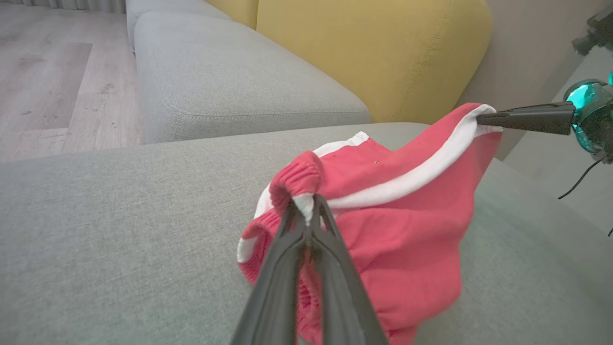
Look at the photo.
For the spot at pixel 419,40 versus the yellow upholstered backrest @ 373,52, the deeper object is the yellow upholstered backrest @ 373,52.
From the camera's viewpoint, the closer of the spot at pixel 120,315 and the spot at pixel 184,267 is the spot at pixel 120,315.
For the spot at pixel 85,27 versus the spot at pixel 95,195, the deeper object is the spot at pixel 85,27.
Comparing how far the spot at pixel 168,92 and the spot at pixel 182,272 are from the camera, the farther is the spot at pixel 168,92.
